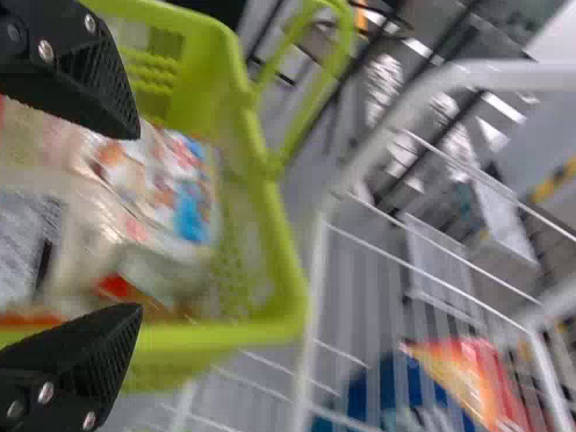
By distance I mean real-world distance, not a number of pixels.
Q1. need distance the spot at 127,319 to the spot at 390,416
No need to be exact.
A1. They're about 28 cm apart.

Q2. Depth reading at the spot at 518,71? No need to be exact.
A2. I'd say 30 cm.

Q3. dist the spot at 468,77 to the spot at 518,71? No need to be exact.
A3. That's roughly 3 cm.

Q4. Is the spot at 390,416 at less than 20 cm from the camera? Answer yes or no.
A4. No

